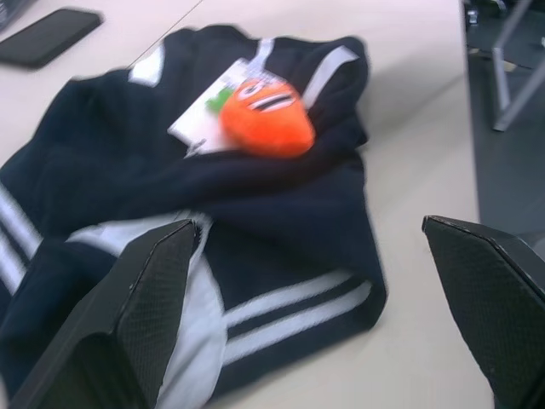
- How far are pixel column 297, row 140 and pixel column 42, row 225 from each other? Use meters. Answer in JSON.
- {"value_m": 0.183}
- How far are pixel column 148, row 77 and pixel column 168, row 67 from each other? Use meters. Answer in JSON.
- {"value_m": 0.022}
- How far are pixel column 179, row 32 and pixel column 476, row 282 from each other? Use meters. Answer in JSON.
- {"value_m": 0.399}
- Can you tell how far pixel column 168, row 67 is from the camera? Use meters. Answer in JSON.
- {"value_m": 0.327}
